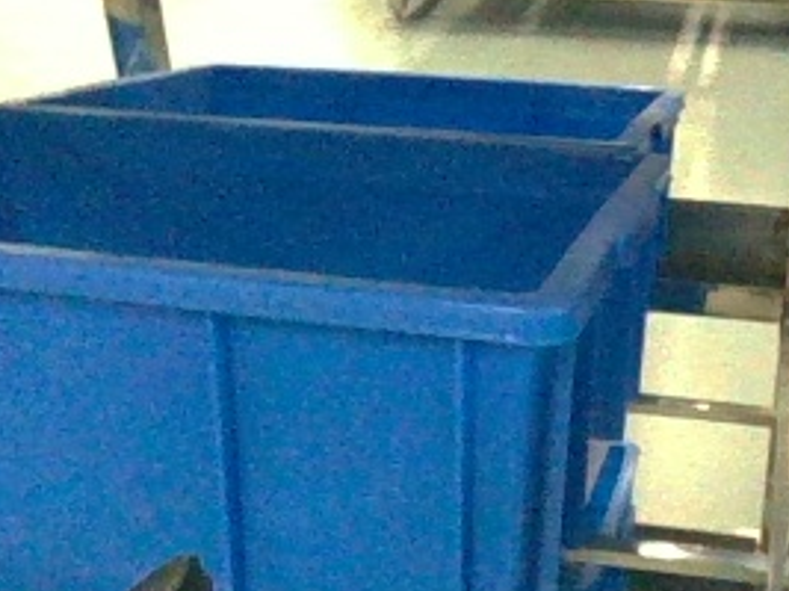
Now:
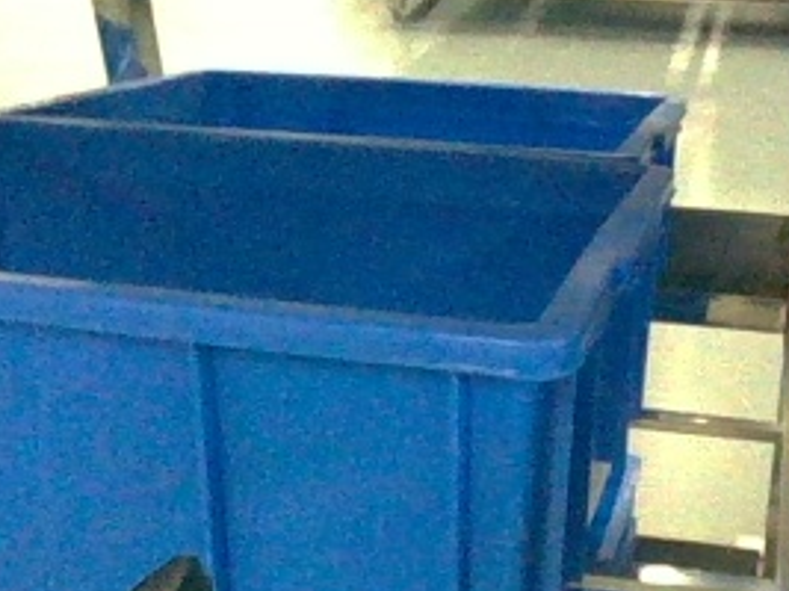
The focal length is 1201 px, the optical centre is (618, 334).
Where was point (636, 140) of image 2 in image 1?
[635, 130]
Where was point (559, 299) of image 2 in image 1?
[559, 272]
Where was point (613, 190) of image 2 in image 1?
[611, 176]
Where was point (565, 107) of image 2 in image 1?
[566, 100]
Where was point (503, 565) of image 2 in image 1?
[505, 526]
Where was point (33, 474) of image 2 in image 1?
[56, 440]
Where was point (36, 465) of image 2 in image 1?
[59, 431]
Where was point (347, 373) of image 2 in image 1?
[357, 341]
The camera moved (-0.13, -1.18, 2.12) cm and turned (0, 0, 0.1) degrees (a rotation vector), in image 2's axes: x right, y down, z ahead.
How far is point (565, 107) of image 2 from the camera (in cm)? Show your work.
Same point in image 1: (566, 100)
Lens distortion: small
Corrected for the turn = (566, 100) rotated by (0, 0, -0.1) degrees = (566, 100)
Disparity in y = 100 - 107 = -7 px, too small to triangulate
Depth by eye ≈ 105.6 cm
